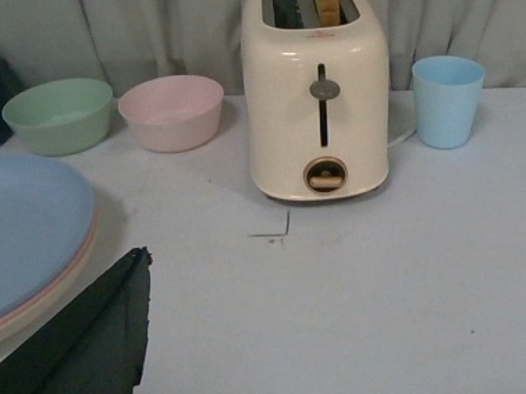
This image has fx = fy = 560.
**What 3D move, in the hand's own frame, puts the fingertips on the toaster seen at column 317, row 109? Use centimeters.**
Move 0.6 cm left, 15.1 cm down and 33.4 cm forward.

